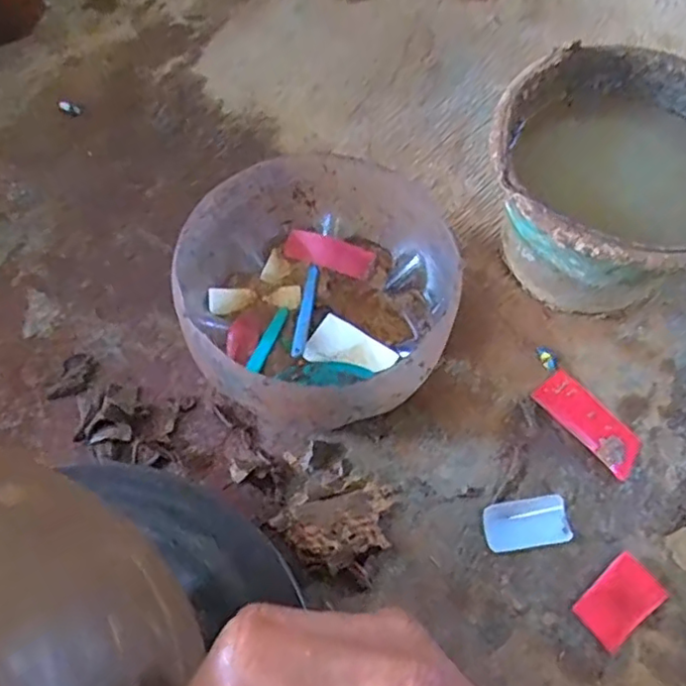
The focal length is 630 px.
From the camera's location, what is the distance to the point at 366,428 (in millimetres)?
592

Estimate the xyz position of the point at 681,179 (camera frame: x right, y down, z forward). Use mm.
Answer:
(341, -164, 633)

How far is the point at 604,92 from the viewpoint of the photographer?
2.127ft

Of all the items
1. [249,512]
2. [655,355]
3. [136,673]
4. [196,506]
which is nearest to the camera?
[136,673]

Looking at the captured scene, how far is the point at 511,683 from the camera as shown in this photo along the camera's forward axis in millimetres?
497

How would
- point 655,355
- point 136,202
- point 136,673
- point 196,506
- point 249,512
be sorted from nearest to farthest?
point 136,673 → point 196,506 → point 249,512 → point 655,355 → point 136,202

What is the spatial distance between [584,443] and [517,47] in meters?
0.590

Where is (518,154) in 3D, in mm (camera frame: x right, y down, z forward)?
(185, -199, 661)

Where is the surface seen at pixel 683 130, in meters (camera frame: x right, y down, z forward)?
(0.337, -0.210, 0.621)

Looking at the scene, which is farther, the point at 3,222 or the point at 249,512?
the point at 3,222

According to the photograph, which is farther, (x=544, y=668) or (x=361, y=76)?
(x=361, y=76)

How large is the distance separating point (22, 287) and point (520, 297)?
0.520 m

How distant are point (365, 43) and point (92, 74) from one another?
1.178ft

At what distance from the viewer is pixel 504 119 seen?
563mm

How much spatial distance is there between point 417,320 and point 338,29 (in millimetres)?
486

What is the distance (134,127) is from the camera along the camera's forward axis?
0.761m

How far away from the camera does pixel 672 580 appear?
540 millimetres

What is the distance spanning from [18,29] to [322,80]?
407 millimetres

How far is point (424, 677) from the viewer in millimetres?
177

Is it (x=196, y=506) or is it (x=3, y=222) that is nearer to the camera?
(x=196, y=506)

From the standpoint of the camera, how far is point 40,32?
2.718 feet

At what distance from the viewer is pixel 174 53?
826mm

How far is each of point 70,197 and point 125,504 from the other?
0.408 metres
